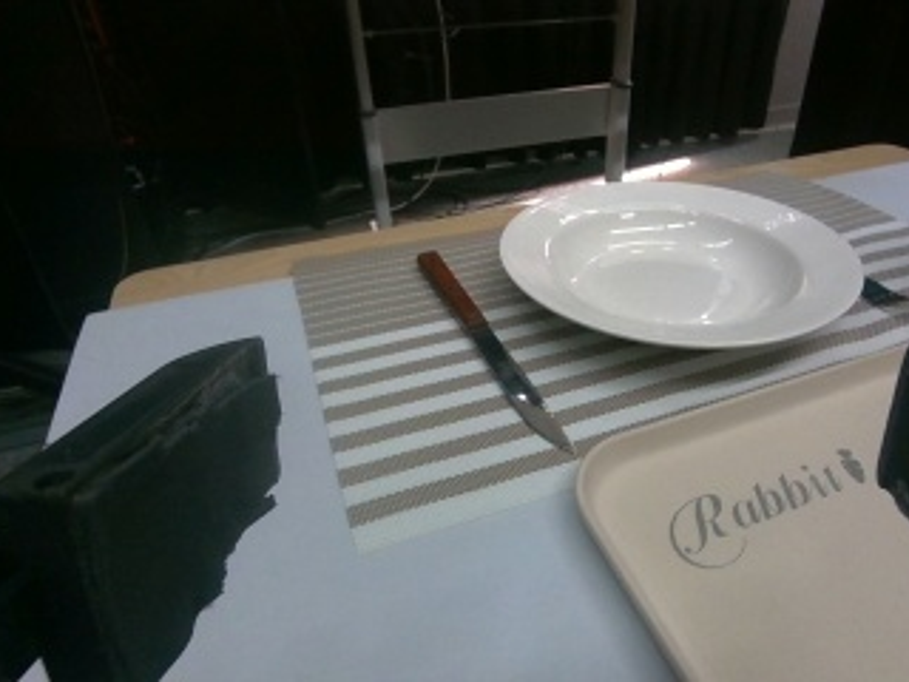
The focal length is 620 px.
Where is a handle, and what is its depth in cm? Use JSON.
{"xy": [433, 268], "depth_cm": 41.2}
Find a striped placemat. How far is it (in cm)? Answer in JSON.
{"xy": [441, 461], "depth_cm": 28.1}
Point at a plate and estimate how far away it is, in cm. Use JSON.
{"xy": [677, 262], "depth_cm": 41.9}
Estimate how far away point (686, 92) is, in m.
2.504
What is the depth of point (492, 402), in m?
0.314
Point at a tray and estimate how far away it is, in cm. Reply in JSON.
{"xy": [788, 583], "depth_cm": 22.5}
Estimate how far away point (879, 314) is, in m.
0.377
